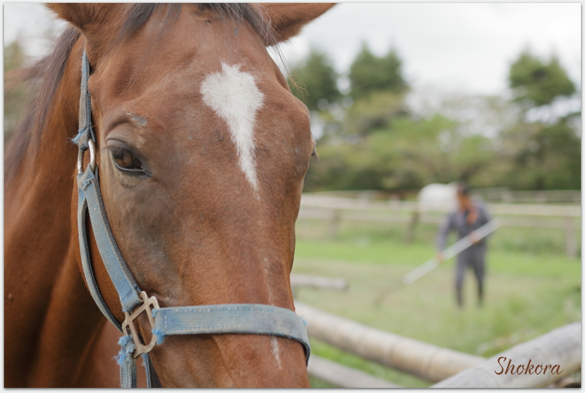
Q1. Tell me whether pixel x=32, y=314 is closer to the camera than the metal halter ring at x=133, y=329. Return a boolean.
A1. False

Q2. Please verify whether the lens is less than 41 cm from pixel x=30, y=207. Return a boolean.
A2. False

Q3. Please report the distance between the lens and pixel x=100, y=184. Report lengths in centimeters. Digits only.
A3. 72

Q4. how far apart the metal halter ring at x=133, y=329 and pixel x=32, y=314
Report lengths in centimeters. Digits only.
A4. 27

